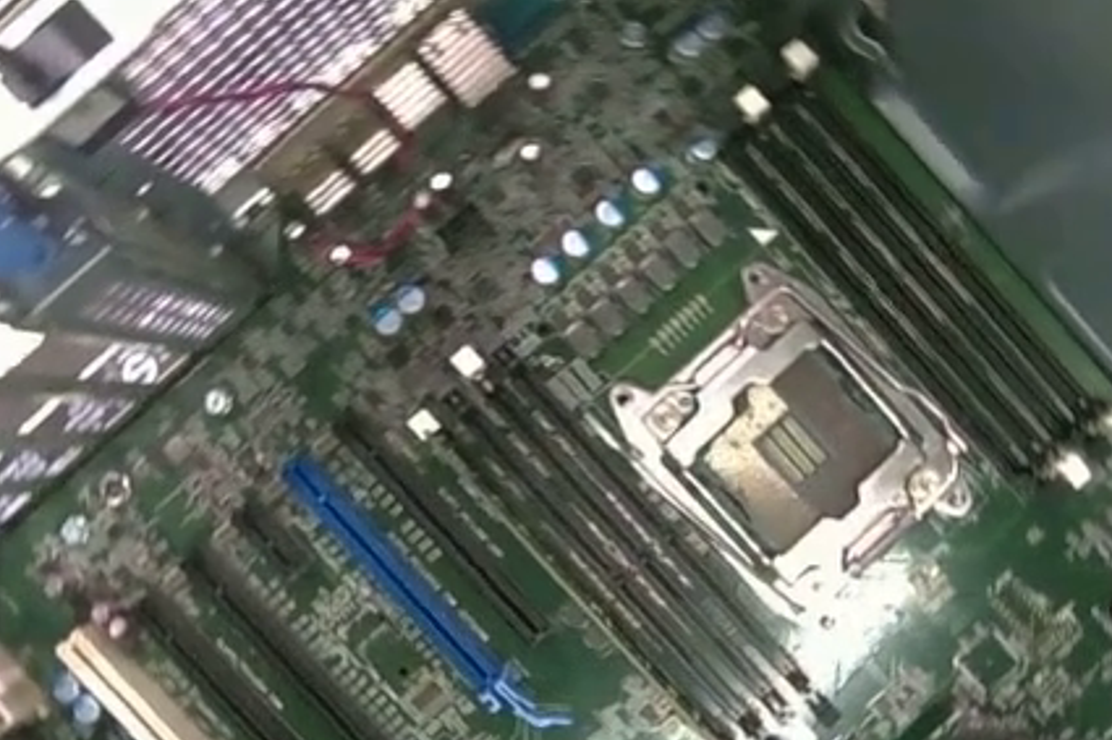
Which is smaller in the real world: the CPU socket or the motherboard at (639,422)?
the CPU socket
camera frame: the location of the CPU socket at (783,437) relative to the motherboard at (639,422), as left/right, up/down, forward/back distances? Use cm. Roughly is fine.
5 cm to the right, 0 cm down, 0 cm forward
